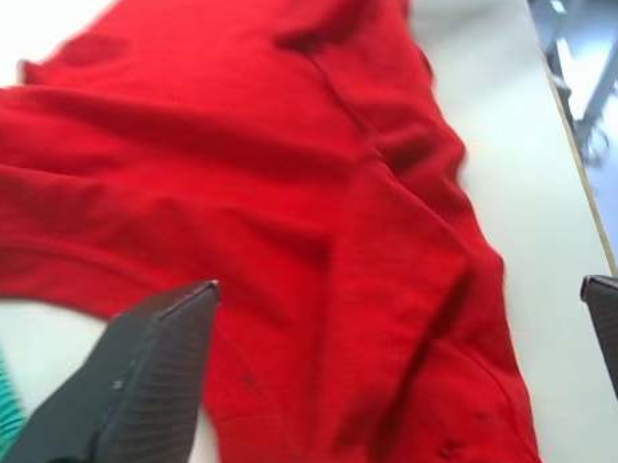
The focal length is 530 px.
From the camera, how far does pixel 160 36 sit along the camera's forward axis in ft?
1.107

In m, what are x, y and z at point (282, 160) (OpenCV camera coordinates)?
(-0.012, -0.031, 0.235)

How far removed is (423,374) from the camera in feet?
0.512

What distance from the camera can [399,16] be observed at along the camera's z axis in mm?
338

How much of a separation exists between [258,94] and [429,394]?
186 mm

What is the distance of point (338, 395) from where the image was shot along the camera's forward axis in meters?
0.145

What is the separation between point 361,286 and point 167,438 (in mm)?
110

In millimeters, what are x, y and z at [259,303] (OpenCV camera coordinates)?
(-17, 25, 186)

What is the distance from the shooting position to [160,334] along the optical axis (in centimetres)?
7.2

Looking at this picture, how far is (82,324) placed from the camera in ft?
0.611

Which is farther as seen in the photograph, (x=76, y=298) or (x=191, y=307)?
(x=76, y=298)

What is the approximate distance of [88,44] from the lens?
0.327 m

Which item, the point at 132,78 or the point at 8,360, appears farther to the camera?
the point at 132,78

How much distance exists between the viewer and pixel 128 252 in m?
0.190

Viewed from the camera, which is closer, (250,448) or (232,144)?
(250,448)

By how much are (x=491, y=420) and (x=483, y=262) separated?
0.205ft

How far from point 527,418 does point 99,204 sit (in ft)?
0.544

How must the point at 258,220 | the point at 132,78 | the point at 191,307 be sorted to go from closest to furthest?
the point at 191,307 → the point at 258,220 → the point at 132,78

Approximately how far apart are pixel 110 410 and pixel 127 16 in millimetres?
362

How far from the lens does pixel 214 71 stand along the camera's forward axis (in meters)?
0.298

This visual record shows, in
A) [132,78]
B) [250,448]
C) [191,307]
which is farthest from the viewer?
[132,78]

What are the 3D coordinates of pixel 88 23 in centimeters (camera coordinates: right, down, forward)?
(-15.0, -14.2, 37.1)
